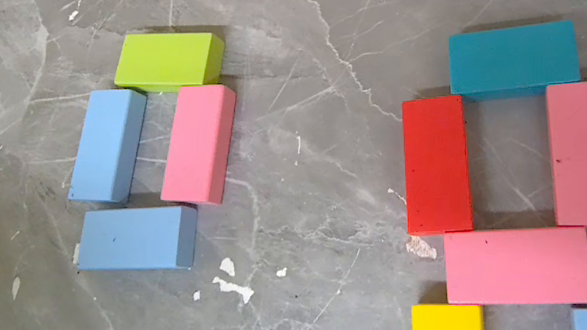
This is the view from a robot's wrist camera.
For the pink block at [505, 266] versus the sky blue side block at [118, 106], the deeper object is the sky blue side block.
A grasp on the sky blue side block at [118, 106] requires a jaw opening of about 1.3 inches.
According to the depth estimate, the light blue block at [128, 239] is 10.5 inches from the camera.
